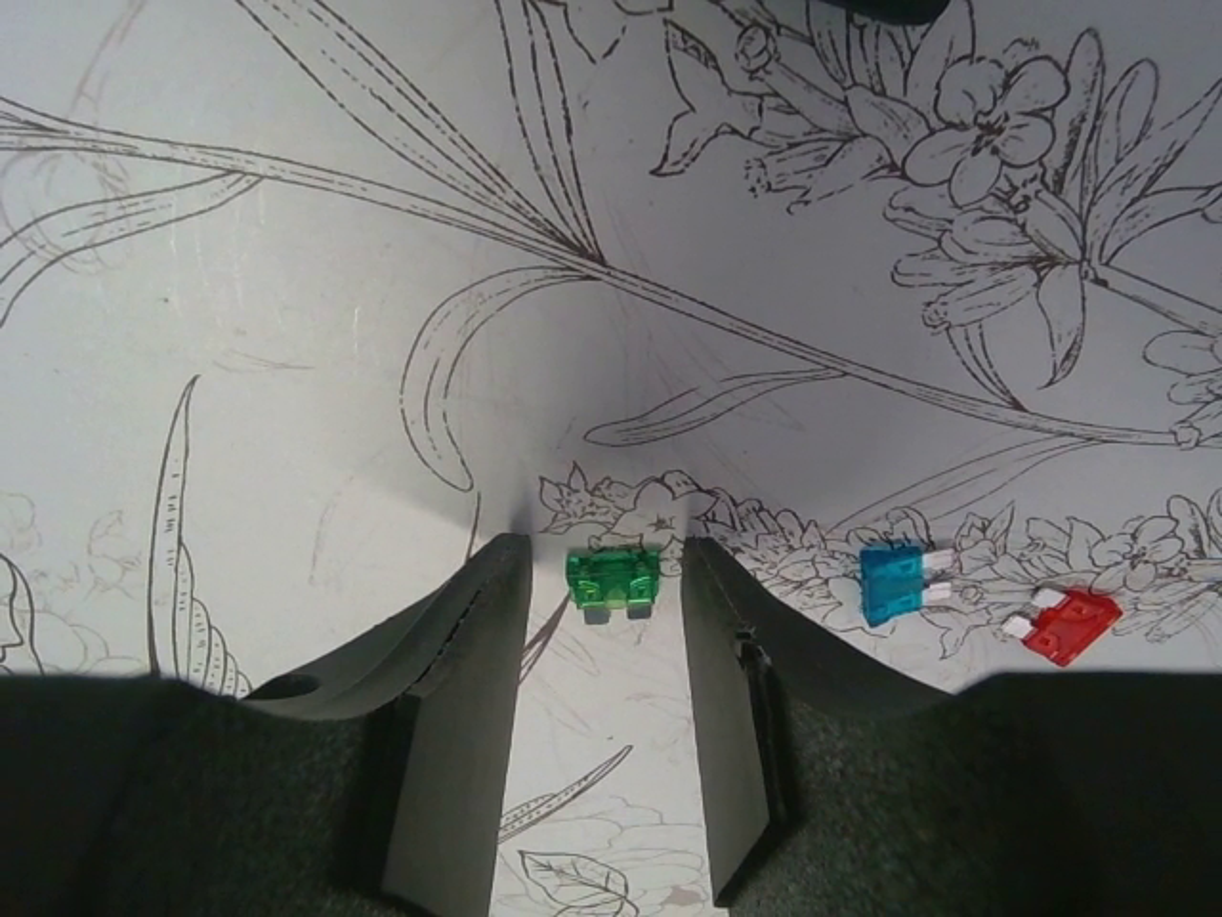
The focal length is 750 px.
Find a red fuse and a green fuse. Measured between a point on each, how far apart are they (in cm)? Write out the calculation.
Red fuse: pixel (1070, 627), depth: about 16.5 cm
Green fuse: pixel (613, 579), depth: about 15.3 cm
Offset across the image: about 10.2 cm
Depth offset = 16.5 - 15.3 = 1.2 cm
Total distance = sqrt(offset across the image^2 + depth offset^2) = sqrt(10.2^2 + 1.2^2) = 10.3 cm
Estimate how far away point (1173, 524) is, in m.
0.154
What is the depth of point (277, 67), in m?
0.103
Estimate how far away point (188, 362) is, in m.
0.127
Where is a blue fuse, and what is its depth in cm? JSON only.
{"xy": [890, 581], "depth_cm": 15.6}
